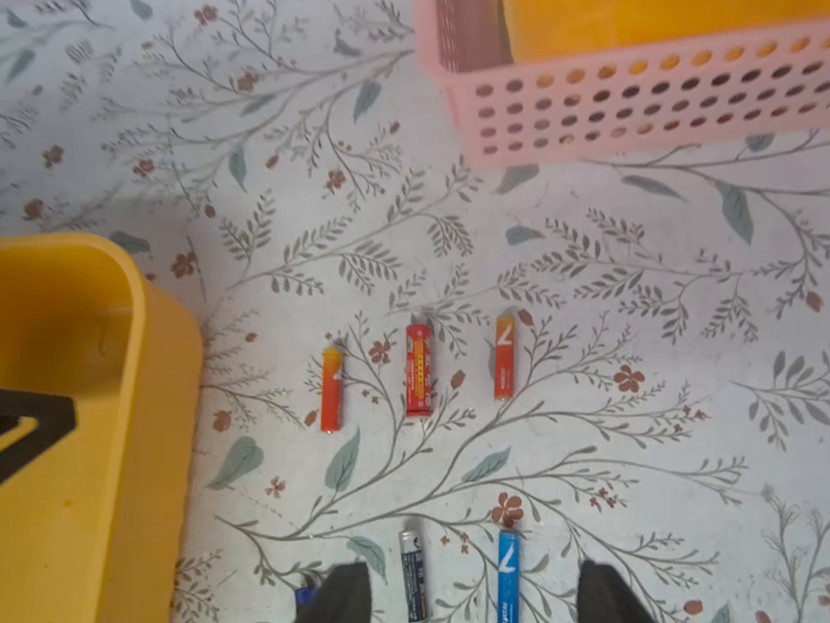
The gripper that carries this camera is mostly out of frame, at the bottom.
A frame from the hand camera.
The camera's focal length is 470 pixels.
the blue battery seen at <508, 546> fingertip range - 147 mm
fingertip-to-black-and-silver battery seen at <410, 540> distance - 151 mm
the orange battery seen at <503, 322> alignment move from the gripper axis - Right 15 mm / down 27 mm
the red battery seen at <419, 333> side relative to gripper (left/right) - Left
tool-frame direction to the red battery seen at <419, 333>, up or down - Down
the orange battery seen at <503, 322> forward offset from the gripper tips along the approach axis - 173 mm
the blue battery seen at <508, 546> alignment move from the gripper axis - Right 17 mm / down 107 mm
